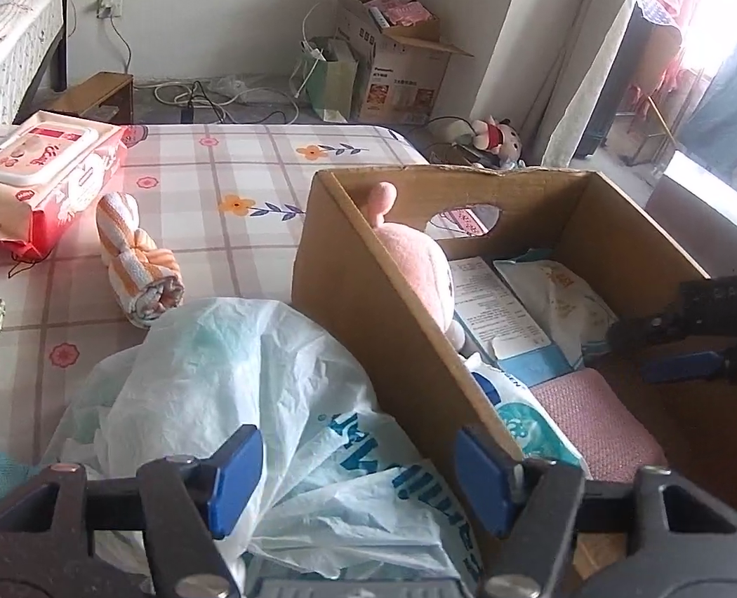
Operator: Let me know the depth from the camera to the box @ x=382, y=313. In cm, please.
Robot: About 27.2 cm.
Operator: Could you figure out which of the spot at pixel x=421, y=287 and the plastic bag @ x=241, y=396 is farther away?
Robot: The spot at pixel x=421, y=287 is farther.
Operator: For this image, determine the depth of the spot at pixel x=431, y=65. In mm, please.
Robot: The spot at pixel x=431, y=65 sits about 1691 mm away.
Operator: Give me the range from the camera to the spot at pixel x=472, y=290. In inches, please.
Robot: The camera is 16.6 in from the spot at pixel x=472, y=290.
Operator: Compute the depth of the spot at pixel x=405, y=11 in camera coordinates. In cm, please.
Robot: About 159.1 cm.
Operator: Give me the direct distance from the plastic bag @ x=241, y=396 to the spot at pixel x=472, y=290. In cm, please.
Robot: Roughly 26.3 cm.
